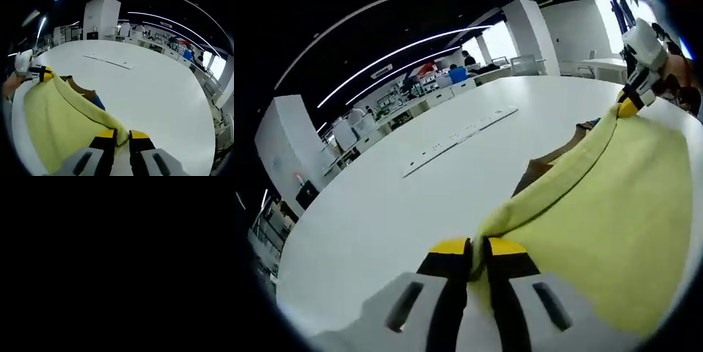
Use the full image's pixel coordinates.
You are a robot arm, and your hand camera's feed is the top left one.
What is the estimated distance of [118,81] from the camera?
0.708 feet

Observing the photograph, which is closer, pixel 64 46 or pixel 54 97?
pixel 54 97

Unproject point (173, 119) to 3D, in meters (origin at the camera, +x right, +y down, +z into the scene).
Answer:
(0.122, 0.059, 0.142)

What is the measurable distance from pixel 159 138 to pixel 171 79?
0.858ft

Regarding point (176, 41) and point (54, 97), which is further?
point (176, 41)

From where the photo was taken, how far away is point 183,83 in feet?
0.89

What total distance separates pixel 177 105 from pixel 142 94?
0.11m

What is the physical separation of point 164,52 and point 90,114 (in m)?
2.14

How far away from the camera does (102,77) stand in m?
0.22

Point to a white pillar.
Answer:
[100, 16]

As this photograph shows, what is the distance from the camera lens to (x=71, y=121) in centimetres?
11.6

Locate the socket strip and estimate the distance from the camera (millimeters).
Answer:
(108, 61), 305 millimeters

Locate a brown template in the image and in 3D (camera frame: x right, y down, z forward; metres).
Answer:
[81,89], at (-0.098, -0.011, 0.173)

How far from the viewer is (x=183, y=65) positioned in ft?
1.83

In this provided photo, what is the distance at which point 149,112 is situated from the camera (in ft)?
0.50

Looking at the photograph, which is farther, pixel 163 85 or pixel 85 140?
pixel 163 85

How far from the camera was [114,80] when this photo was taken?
0.22 meters

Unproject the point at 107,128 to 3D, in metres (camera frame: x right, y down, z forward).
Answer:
(-0.022, 0.056, 0.117)

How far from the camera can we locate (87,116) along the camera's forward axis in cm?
12.9

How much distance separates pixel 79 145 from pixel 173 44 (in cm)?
621.5

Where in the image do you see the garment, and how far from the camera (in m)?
(62,117), 0.117 m
